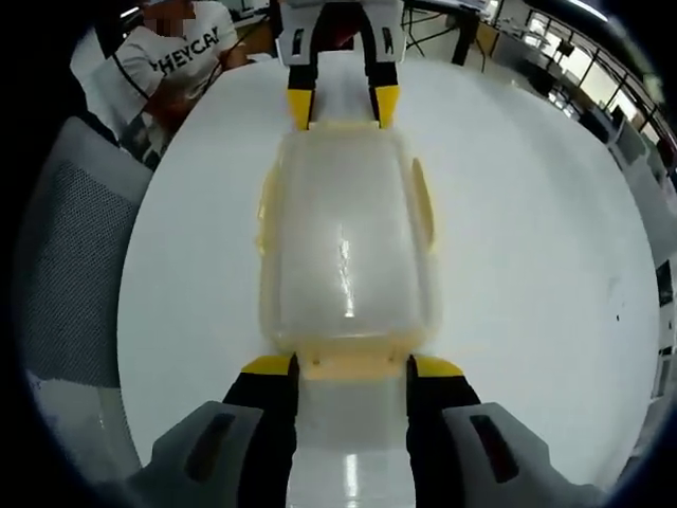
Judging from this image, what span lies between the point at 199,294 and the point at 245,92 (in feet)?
0.89

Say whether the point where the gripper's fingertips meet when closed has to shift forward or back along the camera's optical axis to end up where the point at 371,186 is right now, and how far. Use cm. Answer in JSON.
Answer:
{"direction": "forward", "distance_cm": 3.1}

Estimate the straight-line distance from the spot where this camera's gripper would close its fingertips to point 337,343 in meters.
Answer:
0.02

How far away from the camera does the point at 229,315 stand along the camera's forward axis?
0.422 ft

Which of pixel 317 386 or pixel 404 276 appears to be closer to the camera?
pixel 317 386

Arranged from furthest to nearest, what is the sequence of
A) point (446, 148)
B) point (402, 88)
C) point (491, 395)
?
point (402, 88) → point (446, 148) → point (491, 395)

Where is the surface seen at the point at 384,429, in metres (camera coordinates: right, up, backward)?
(0.023, -0.104, -0.105)

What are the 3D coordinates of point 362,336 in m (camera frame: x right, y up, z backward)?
(0.009, -0.044, -0.120)

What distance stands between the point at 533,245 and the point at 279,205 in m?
0.21

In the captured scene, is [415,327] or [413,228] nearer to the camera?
[415,327]

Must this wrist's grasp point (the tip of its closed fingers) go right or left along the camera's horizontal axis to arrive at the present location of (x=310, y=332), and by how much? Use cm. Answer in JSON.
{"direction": "left", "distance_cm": 3.2}

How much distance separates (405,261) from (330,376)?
8.3cm

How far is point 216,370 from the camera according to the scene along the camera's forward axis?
11.6 cm

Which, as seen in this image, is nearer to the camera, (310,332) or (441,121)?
(310,332)

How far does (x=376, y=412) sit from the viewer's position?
0.360ft

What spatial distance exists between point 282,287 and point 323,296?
25mm

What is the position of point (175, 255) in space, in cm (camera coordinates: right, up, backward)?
(-13.9, 0.2, -14.3)

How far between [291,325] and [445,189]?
0.492 ft

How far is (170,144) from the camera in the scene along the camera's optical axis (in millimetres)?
195

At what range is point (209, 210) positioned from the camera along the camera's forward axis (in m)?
0.16

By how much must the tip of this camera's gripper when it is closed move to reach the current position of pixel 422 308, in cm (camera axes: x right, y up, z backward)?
(3.5, 2.4, -0.2)

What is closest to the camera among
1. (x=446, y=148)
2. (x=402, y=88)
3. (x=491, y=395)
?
(x=491, y=395)

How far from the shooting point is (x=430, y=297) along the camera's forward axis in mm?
132

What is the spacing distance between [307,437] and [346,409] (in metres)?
0.03

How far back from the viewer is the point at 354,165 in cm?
16.6

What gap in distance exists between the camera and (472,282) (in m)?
0.14

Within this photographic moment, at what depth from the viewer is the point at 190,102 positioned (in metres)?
0.36
